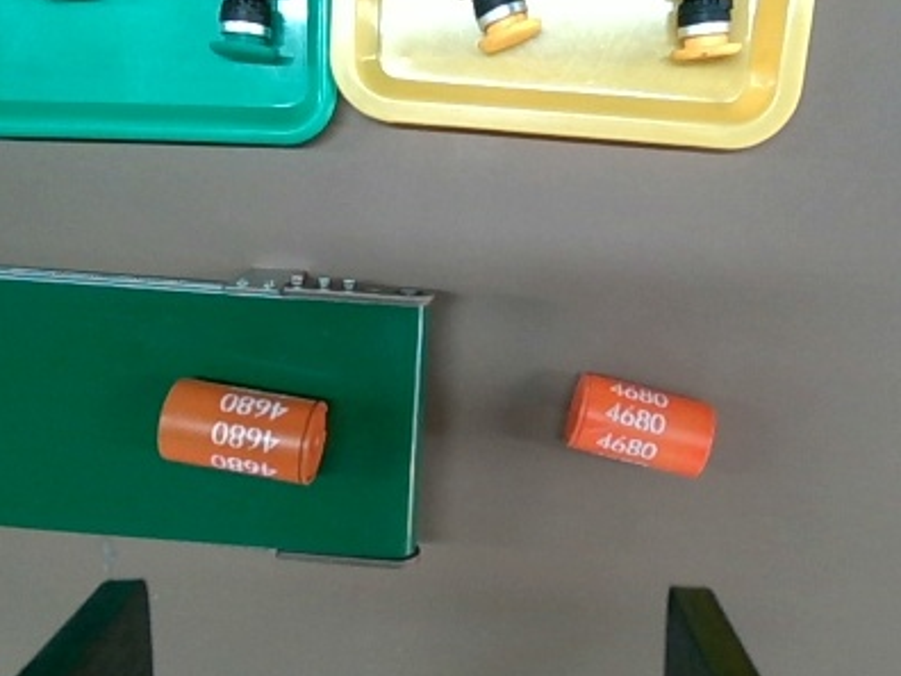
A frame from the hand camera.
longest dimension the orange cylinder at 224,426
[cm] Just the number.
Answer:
9.1
